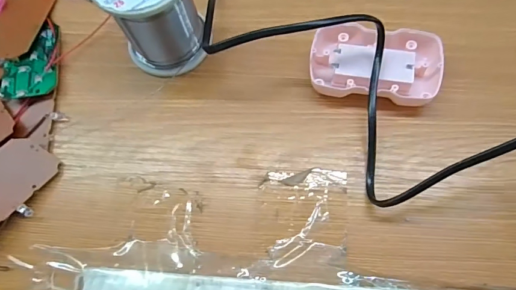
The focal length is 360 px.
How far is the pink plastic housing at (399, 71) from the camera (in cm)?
25.5
